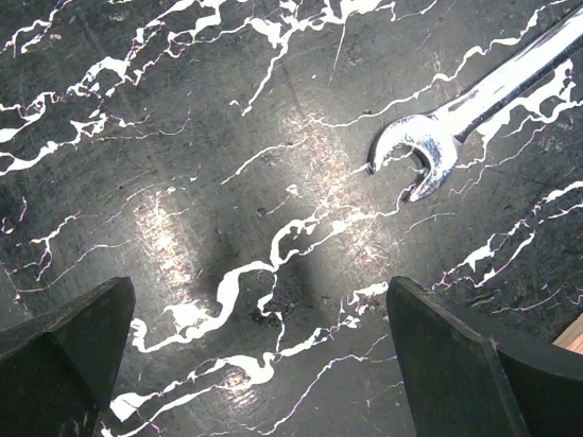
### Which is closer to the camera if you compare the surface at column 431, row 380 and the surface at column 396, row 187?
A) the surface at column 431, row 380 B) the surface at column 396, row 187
A

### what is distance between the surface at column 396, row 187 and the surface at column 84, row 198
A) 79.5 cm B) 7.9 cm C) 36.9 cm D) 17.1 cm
D

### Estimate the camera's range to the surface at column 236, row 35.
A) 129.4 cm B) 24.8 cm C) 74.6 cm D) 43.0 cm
B

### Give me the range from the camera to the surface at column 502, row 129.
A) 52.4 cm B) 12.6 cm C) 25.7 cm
C

